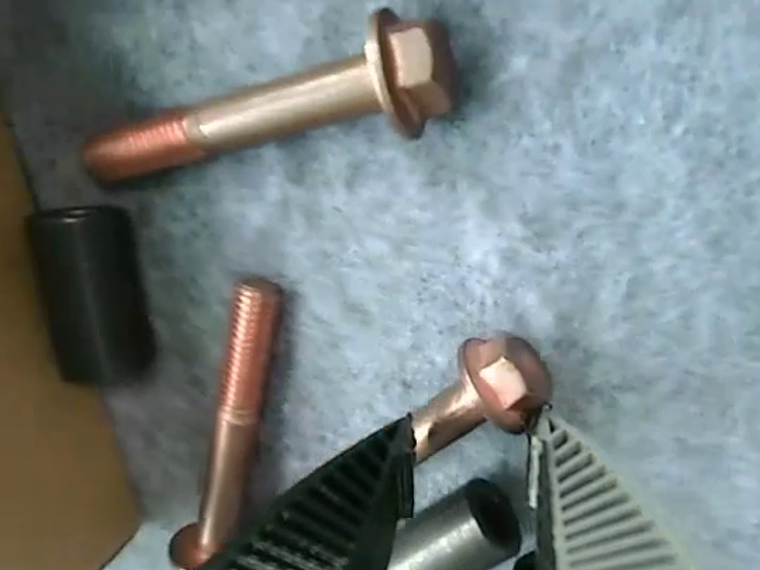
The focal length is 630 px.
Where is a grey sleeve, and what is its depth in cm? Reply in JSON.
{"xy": [452, 546], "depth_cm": 13.4}
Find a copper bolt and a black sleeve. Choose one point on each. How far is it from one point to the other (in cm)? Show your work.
Copper bolt: pixel (477, 396), depth ≈ 12.1 cm
Black sleeve: pixel (92, 293), depth ≈ 12.7 cm
Offset across the image ≈ 7.9 cm
Depth offset = 12.7 - 12.1 = 0.6 cm
Total distance = √(offset across the image² + depth offset²) = √(7.9² + 0.6²) = 7.9 cm
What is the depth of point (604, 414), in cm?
13.0
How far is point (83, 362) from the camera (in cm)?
13.2
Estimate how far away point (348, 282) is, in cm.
13.1
